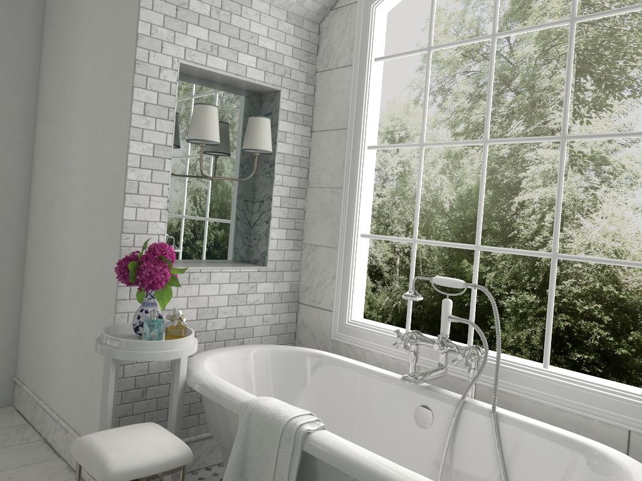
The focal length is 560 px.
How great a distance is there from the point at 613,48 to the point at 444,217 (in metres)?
3.29

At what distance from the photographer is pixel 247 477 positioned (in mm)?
2014

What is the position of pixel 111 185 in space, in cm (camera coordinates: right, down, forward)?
(-109, -16, 290)

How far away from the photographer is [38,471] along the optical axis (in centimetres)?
300

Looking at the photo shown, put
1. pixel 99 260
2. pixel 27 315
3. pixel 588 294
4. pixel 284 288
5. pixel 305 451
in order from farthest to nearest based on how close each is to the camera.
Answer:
pixel 588 294 → pixel 27 315 → pixel 284 288 → pixel 99 260 → pixel 305 451

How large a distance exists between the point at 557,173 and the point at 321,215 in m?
5.23

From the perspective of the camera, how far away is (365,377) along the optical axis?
2.77 metres

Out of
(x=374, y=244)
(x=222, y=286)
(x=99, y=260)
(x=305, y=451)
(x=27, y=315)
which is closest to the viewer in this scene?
(x=305, y=451)

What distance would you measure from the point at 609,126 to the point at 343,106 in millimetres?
5166

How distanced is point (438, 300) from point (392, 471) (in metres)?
7.40

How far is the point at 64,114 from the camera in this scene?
349cm

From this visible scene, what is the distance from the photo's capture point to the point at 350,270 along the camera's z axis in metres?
3.28

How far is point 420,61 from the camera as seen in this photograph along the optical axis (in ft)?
30.7

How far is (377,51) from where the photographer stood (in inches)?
130

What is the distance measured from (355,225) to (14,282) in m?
2.45

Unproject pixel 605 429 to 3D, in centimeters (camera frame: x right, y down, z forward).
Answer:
(114, 85, 222)

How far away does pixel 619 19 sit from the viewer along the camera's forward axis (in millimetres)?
7102

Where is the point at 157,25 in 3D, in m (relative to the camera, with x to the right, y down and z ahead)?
(-0.84, -0.98, 2.84)

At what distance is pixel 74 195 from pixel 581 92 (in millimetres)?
6600

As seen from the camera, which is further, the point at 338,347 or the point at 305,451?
the point at 338,347

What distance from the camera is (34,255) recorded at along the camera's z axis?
376 cm

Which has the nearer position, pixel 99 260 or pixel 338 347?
pixel 99 260

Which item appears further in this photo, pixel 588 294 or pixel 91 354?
pixel 588 294
